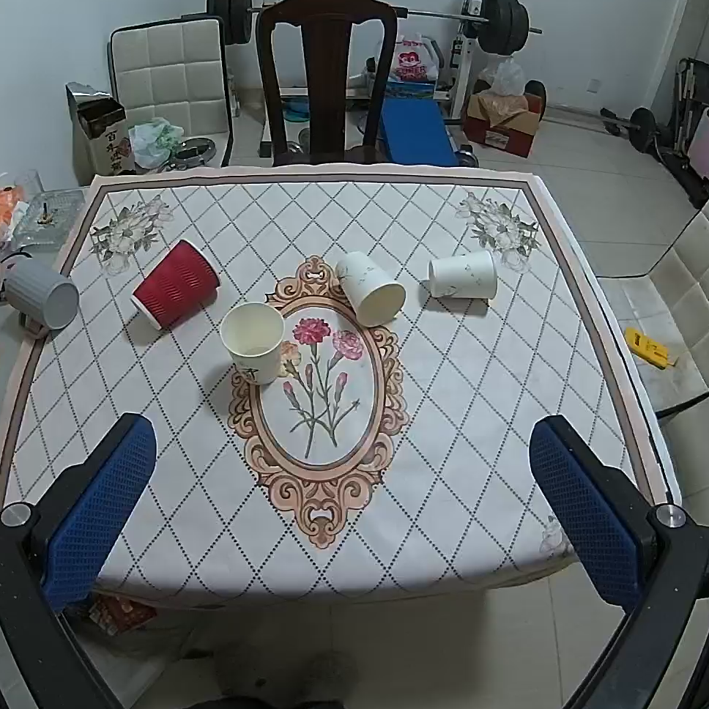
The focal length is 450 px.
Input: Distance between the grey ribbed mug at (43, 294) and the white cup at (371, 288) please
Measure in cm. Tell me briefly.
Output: Estimated: 46.2 centimeters.
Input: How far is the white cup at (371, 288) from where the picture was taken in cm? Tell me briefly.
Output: About 57.6 centimeters from the camera.
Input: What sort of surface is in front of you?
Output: It is a table covered with a pale cloth that has a diamond lattice and a floral design.
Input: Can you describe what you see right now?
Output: I see two blue-padded gripper jaws in front of a cloth-covered table holding a red cup, three pale cups and a grey mug at the left edge, with chairs and weightlifting equipment behind it.
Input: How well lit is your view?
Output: The table is evenly and fairly well lit, while the floor beneath it is in shadow.
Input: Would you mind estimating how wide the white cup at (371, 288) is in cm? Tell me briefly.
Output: Somewhere near 6.3 centimeters.
